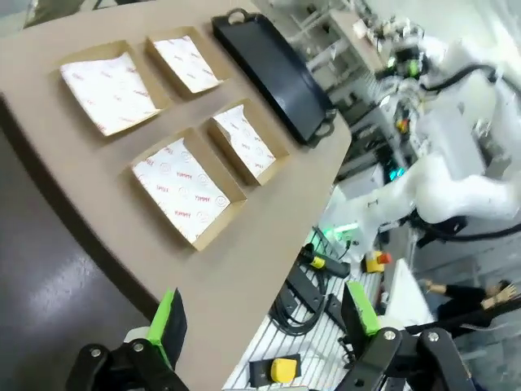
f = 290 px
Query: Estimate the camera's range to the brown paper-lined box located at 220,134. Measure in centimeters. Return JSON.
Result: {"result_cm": 47.7}
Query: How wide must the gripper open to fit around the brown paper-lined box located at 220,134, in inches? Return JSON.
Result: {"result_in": 5.9}
